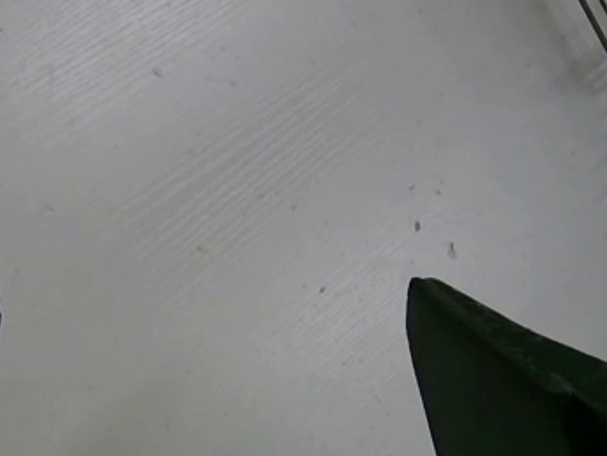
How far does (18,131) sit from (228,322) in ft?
0.471

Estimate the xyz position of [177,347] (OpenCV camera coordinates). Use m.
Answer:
(-0.065, 0.061, 0.352)

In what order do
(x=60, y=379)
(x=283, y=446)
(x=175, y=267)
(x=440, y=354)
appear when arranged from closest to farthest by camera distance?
1. (x=440, y=354)
2. (x=60, y=379)
3. (x=175, y=267)
4. (x=283, y=446)

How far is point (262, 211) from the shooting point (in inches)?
14.53

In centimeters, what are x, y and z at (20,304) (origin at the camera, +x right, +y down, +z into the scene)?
(-13.6, 3.7, 31.8)

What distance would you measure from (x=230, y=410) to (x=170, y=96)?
167mm

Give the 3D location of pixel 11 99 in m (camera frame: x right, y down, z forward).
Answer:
(-0.140, -0.062, 0.317)

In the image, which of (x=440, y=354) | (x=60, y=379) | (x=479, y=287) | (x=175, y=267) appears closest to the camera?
(x=440, y=354)

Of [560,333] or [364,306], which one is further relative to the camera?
[560,333]

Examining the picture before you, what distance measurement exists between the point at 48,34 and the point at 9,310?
0.135 metres

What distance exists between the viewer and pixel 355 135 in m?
0.391

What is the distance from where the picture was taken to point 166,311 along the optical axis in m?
0.349

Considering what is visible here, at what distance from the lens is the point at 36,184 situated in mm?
322

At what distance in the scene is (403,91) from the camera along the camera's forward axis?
0.405 meters

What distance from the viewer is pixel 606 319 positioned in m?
0.470

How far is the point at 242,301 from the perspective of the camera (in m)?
0.366

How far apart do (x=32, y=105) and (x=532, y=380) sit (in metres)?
0.290

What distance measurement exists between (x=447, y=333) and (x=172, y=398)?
9.86 inches

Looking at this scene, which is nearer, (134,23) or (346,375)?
(134,23)

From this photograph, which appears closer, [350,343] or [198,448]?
[198,448]

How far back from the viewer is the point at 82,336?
0.331m

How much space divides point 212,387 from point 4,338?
10.9 centimetres

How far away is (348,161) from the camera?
0.389 m
